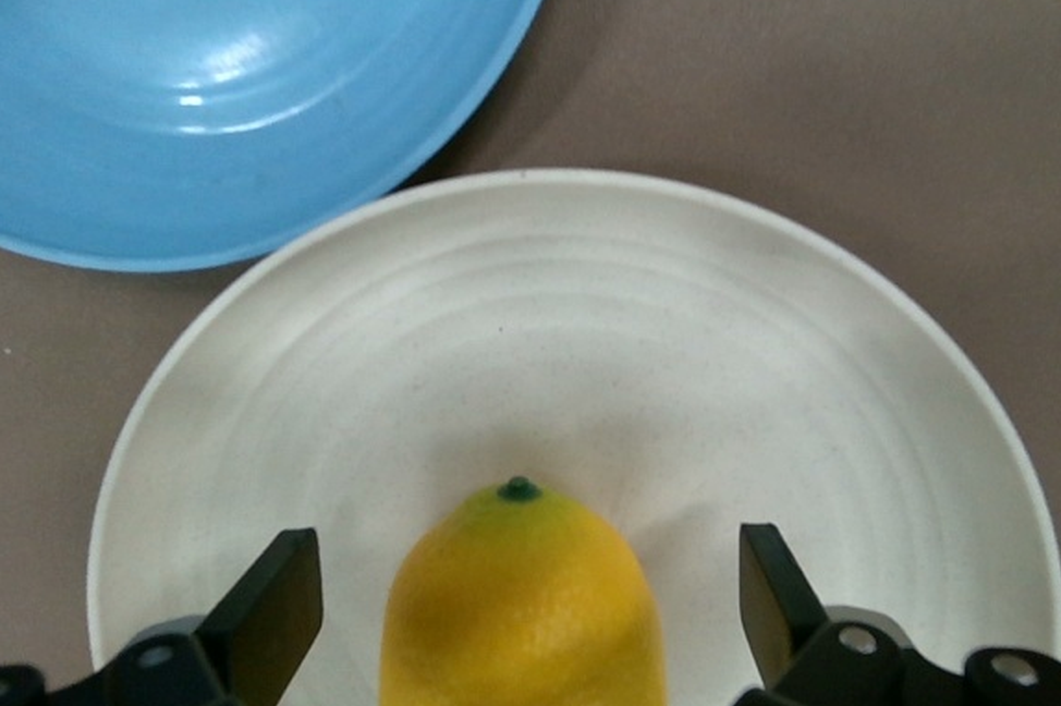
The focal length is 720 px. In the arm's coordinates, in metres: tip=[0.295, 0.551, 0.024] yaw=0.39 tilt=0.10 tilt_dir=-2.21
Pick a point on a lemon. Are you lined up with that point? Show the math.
Lemon: at (524, 605)
Where the gripper would land: (530, 538)
Error right in the image ≈ 0.003 m
Error up in the image ≈ 0.005 m (as if seen from straight overhead; perspective puts the point's pixel below the landing spot)
Image right, in the arm's axes = (cos(yaw), sin(yaw)) = (cos(0.39), sin(0.39)) = (0.925, 0.380)
Image up, in the arm's axes = (-sin(yaw), cos(yaw)) = (-0.380, 0.925)
Move = error right × image right + error up × image up = 0.003 × (0.925, 0.380) + 0.005 × (-0.380, 0.925) = (0.001, 0.006) m
Goal = tip + move = (0.295, 0.551) + (0.001, 0.006) = (0.296, 0.557) m
Length of the move = √(0.001² + 0.006²) = 0.006 m
Lined up (within 0.02 m)? 0.006 < 0.02, so yes
